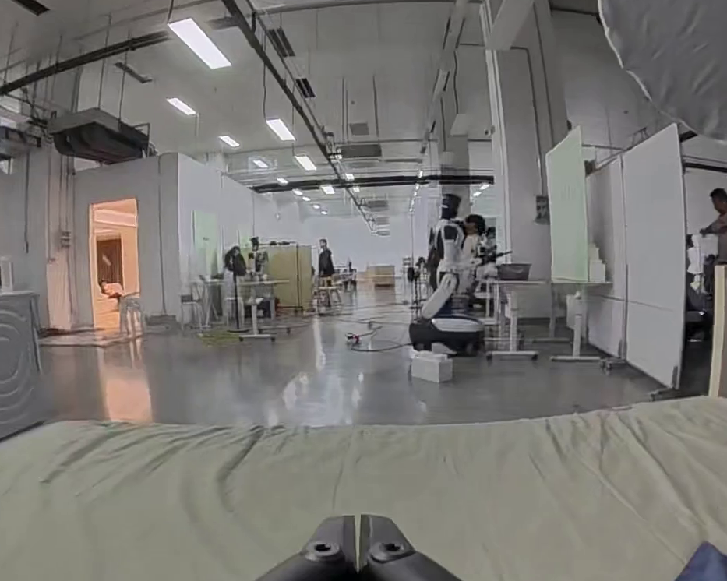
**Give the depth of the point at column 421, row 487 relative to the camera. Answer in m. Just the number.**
0.72

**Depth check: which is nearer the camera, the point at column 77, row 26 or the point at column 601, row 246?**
point at column 601, row 246

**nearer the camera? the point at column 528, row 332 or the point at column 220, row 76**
point at column 528, row 332

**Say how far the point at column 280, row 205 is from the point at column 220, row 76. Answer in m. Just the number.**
2.50

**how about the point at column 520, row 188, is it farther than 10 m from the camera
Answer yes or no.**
No.

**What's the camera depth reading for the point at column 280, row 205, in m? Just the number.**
7.64

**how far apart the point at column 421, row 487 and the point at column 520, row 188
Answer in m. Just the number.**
5.74

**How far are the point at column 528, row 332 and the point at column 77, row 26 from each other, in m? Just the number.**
7.49

